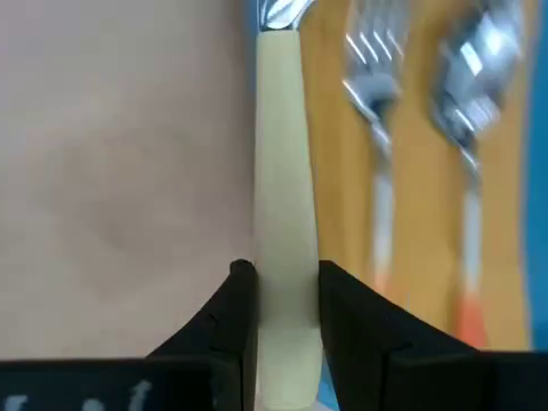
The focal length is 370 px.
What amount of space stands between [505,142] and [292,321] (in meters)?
0.17

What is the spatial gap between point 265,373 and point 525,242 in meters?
0.21

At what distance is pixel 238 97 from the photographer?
0.17m

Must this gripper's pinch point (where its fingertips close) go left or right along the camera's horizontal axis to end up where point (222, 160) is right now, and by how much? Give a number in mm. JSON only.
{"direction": "left", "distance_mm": 28}

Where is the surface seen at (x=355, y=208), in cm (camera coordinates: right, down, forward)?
(4.0, 0.1, 18.8)

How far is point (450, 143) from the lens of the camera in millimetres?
191

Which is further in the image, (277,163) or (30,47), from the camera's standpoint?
(30,47)

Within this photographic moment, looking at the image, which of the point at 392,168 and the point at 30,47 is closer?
the point at 30,47

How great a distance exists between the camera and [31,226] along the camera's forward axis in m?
0.17

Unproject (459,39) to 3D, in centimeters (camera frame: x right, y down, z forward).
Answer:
(8.4, -7.6, 17.5)

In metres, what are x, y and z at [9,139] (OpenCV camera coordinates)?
(-0.115, -0.029, 0.152)

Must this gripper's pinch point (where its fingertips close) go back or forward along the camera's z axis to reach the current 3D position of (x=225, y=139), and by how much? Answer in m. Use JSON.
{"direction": "forward", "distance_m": 0.065}

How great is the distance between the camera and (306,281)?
95mm

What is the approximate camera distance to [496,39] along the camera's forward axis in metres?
0.18

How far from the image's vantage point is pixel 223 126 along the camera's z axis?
17.3cm

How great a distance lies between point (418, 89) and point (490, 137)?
5.1cm

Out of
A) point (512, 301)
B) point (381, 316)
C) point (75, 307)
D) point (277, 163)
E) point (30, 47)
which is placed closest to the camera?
point (381, 316)

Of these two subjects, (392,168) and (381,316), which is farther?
(392,168)

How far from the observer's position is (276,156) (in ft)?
0.32

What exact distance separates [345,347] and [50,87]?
155 millimetres

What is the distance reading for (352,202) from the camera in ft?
0.61

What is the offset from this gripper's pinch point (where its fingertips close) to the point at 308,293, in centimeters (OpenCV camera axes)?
(0.6, 0.2, -1.4)

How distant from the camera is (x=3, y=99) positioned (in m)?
0.15

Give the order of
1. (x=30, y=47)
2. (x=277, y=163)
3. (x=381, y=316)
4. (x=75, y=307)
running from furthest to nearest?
(x=75, y=307) → (x=30, y=47) → (x=277, y=163) → (x=381, y=316)

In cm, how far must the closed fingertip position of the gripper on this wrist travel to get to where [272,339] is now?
2.1

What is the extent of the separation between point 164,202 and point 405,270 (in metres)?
0.13

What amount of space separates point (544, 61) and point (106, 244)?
0.793 ft
